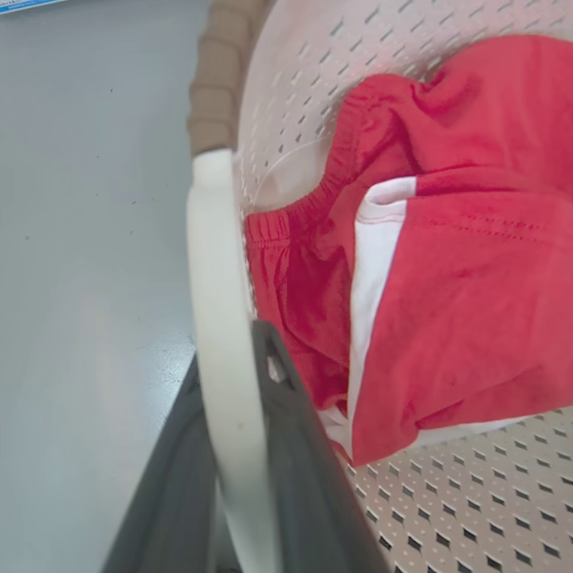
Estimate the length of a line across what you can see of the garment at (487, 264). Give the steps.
True size ≈ 15.5 cm
Edges: (443, 66), (521, 416)
Size in the image = √((521 - 443)² + (416 - 66)²) = 359 px
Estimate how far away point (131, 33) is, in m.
0.382
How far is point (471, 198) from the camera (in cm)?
14.2
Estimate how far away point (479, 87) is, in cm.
14.6
